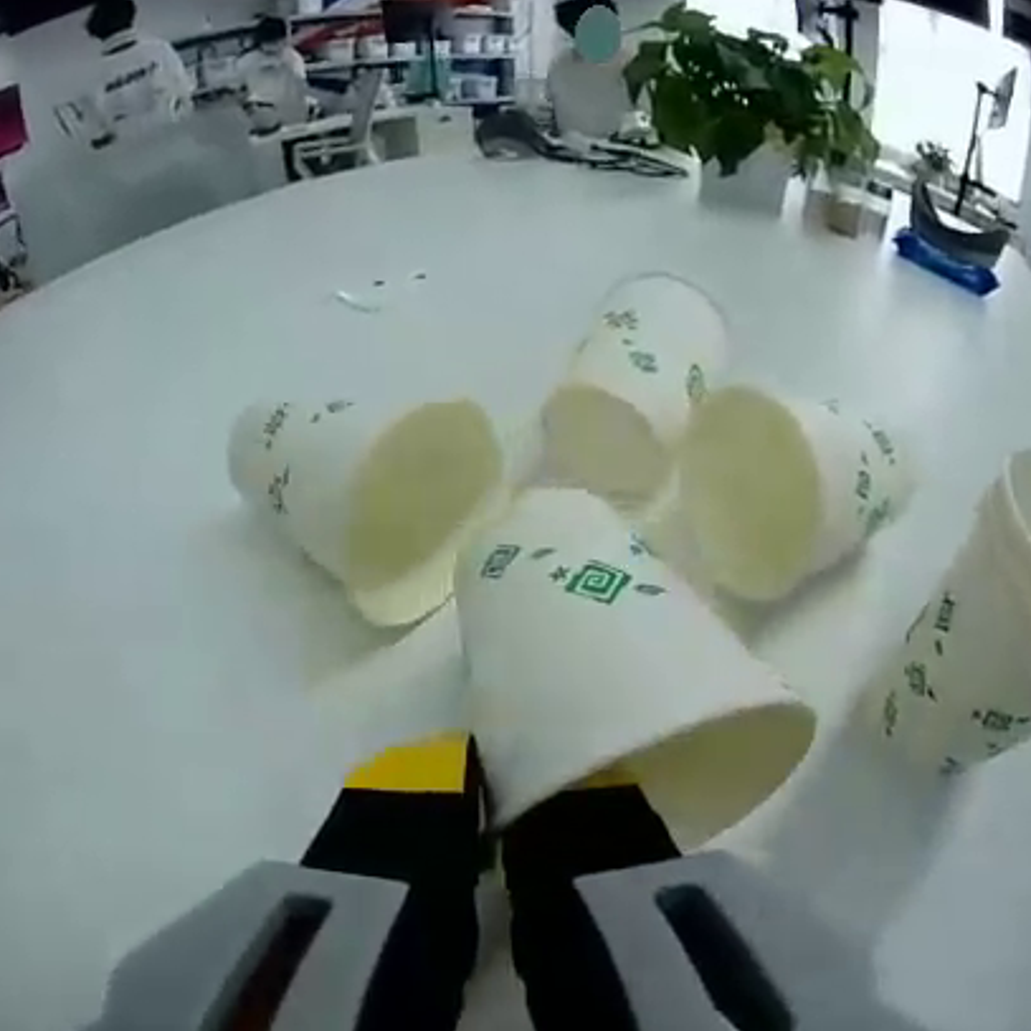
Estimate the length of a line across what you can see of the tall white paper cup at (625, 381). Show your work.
Physical span ≈ 4.8 cm
Edge pixels: (575, 356), (688, 414)
Apparent span = √((688 − 575)² + (414 − 356)²) = 127 px
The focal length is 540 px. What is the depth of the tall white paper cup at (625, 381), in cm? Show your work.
Distance from the camera = focal length × physical span ÷ apparent span = 540 × 4.8 ÷ 127 = 20.4 cm
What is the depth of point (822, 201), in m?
0.59
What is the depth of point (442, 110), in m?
2.56
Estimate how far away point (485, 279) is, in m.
0.39
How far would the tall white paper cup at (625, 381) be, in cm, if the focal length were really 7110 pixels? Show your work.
Distance from the camera = focal length × physical span ÷ apparent span = 7110 × 4.8 ÷ 127 = 268.7 cm
